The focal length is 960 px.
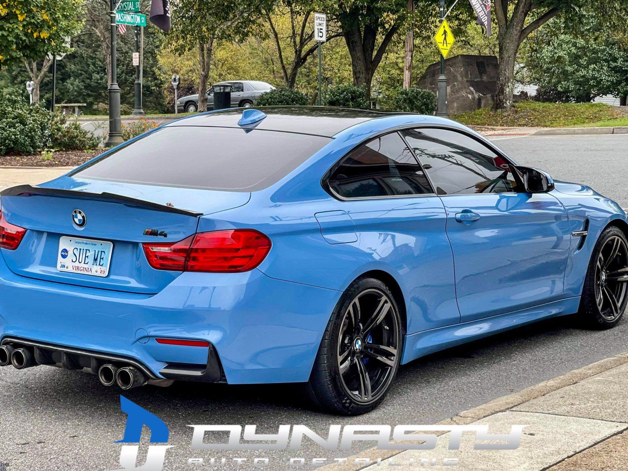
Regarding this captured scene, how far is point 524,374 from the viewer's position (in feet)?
18.9

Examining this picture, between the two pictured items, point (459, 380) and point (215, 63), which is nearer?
point (459, 380)

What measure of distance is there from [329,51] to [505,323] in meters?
53.1

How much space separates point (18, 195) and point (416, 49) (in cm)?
4470

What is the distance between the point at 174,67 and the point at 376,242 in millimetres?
61331

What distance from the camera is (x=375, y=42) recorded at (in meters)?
42.1

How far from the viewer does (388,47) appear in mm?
54526

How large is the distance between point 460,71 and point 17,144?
892 inches

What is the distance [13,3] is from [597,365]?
20.8m

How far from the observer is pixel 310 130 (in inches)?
210

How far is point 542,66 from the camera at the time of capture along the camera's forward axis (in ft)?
180

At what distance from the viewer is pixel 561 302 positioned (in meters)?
6.46

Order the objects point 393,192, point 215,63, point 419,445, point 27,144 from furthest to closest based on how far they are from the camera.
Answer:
1. point 215,63
2. point 27,144
3. point 393,192
4. point 419,445

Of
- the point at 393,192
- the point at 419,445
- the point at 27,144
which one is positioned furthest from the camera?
the point at 27,144

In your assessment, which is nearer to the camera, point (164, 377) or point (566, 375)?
point (164, 377)

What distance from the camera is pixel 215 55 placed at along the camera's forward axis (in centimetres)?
6130

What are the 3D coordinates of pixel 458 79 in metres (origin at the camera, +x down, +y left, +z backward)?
(-6.45, -5.98, -39.79)

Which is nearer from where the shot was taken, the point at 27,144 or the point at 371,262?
the point at 371,262

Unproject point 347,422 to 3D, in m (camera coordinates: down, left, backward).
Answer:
(0.93, -0.17, -4.77)

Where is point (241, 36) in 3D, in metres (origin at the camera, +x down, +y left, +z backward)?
(-8.05, 2.93, -38.79)

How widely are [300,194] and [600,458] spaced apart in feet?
6.08

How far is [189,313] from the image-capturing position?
426 centimetres

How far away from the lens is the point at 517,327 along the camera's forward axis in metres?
6.37
